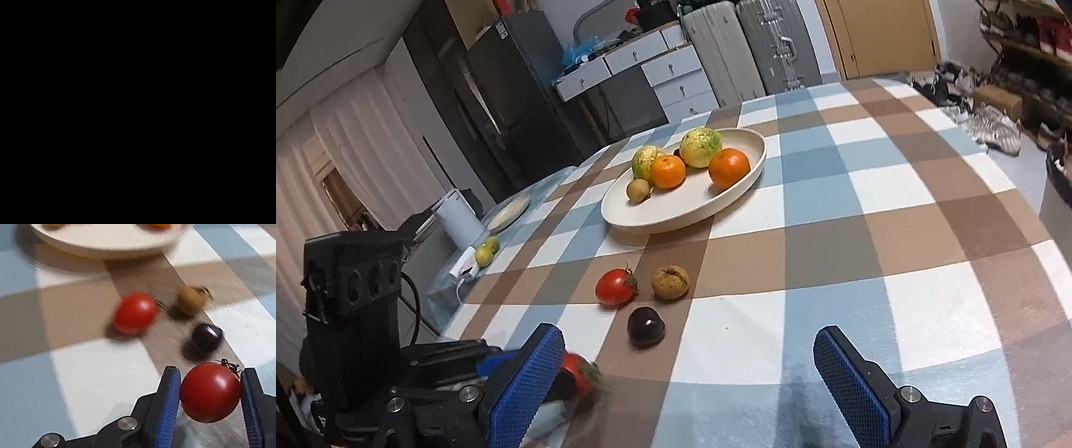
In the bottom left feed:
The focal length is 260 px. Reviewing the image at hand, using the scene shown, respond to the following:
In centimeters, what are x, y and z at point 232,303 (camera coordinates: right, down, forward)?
(10.1, -3.5, 26.4)

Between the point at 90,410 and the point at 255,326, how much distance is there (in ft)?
0.592

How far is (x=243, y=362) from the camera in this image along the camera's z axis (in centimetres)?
21.8

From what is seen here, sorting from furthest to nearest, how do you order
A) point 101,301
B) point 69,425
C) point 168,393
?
point 101,301
point 69,425
point 168,393

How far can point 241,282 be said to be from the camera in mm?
290

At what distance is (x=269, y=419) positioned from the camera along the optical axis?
74 millimetres

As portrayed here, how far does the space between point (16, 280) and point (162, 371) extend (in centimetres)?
17.2

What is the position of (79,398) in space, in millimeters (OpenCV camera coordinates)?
(-44, 46, 184)

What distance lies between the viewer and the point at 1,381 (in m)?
0.181

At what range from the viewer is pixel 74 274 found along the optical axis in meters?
0.259

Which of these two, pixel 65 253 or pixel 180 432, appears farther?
pixel 65 253

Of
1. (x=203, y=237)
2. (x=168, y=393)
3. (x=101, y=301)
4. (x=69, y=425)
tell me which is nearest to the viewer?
(x=168, y=393)

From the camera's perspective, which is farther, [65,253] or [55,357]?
[65,253]

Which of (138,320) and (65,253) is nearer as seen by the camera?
(138,320)

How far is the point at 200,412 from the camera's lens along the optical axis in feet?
0.360

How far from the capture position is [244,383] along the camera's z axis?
101 millimetres

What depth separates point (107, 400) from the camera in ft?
0.610

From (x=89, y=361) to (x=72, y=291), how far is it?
3.09 inches

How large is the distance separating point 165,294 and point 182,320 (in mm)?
36

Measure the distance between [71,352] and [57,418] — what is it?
5.5cm

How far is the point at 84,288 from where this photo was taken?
0.818 feet

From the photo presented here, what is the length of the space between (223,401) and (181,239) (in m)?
0.273

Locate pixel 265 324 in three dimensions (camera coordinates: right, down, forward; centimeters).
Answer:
(13.4, -1.1, 25.1)
